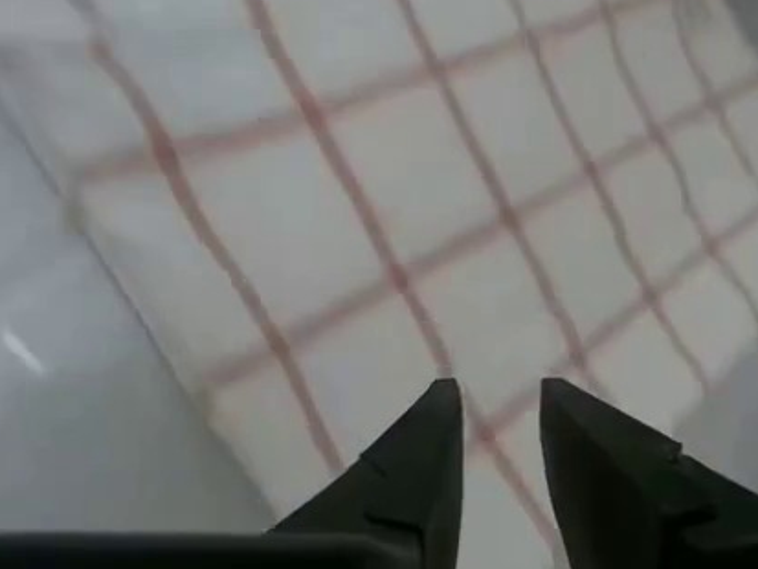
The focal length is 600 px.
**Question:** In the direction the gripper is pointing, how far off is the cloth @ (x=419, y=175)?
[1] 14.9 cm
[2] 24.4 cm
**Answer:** 1

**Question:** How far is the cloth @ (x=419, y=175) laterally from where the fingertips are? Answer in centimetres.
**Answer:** left: 2.0 cm

